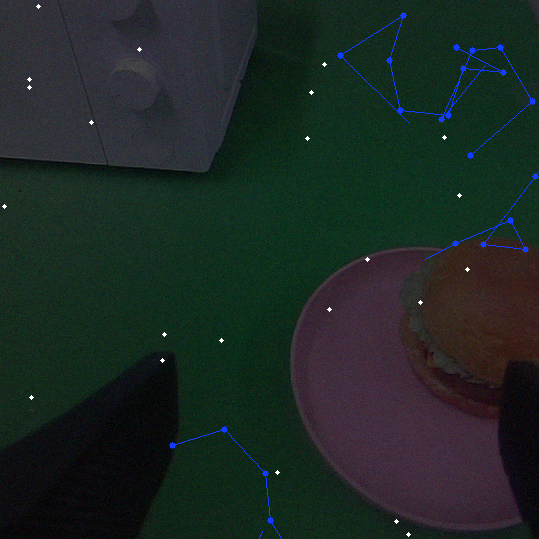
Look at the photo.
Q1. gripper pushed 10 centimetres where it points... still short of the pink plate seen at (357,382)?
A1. Yes.

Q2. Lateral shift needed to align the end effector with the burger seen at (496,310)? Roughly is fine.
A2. Right by 9 centimetres.

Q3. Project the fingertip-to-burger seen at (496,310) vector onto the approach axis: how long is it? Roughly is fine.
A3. 19 centimetres.

